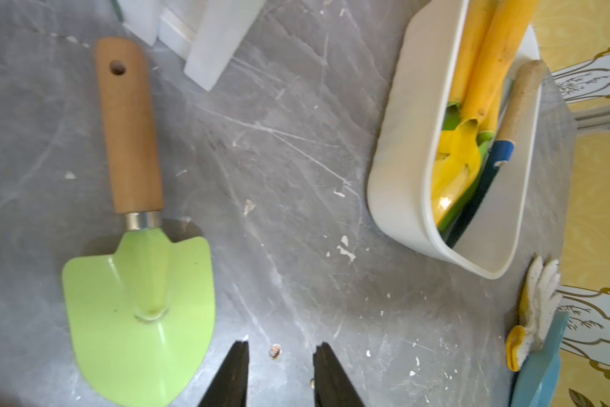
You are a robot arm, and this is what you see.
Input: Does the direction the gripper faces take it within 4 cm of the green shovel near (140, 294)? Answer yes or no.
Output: no
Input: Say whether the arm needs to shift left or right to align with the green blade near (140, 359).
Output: left
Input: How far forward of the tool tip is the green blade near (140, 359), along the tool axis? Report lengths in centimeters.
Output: 2.6 cm
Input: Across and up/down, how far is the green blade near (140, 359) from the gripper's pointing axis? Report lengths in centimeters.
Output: left: 7.4 cm, down: 3.9 cm
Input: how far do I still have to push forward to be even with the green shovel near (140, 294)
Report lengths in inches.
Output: 1.4 in
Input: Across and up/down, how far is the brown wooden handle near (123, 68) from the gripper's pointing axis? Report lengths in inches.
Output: left: 2.9 in, up: 3.7 in
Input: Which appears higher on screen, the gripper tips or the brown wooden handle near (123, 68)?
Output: the brown wooden handle near (123, 68)
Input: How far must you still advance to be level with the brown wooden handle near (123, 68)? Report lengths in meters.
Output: 0.075 m
